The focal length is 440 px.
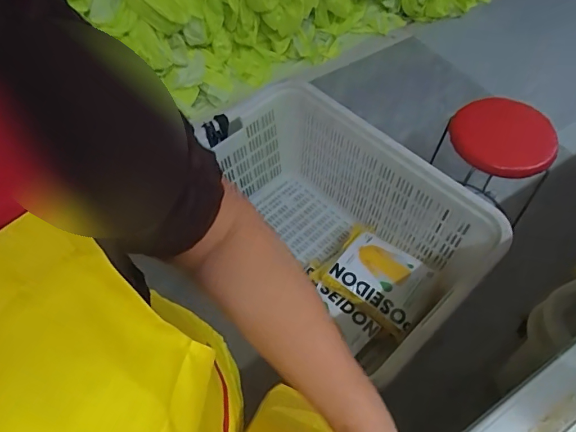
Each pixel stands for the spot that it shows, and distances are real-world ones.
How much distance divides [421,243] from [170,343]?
46.43 inches

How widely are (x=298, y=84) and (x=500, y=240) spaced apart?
70.1cm

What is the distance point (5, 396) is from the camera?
16.3 centimetres

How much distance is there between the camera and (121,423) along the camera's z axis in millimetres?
204

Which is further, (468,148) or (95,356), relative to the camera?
(468,148)

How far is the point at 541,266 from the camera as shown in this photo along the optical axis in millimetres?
1376

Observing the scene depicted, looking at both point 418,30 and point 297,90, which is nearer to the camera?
point 297,90

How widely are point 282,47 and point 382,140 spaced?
2.795 feet

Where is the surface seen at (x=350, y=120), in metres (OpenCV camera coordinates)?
(0.178, -0.272, 1.240)

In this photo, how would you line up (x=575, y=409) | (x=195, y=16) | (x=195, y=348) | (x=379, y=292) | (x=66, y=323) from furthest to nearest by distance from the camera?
(x=195, y=16), (x=379, y=292), (x=575, y=409), (x=195, y=348), (x=66, y=323)

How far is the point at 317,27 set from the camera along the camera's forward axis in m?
1.849

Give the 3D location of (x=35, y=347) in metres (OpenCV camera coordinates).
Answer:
(-0.101, 0.053, 0.175)

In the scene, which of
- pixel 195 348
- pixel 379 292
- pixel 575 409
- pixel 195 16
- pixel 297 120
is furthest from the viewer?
pixel 195 16

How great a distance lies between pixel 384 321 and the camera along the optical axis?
1.193 metres

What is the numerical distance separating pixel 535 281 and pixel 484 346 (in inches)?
10.08

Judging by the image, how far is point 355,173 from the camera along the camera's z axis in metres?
1.349

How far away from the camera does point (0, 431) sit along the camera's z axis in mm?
159

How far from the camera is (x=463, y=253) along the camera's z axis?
1205mm

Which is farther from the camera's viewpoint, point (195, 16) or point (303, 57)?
point (303, 57)

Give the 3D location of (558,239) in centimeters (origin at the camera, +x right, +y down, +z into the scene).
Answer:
(86.1, 7.4, 139.1)

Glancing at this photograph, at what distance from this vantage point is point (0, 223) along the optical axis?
16.3cm

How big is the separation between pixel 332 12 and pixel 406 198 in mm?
951

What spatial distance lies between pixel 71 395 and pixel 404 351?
0.799 meters
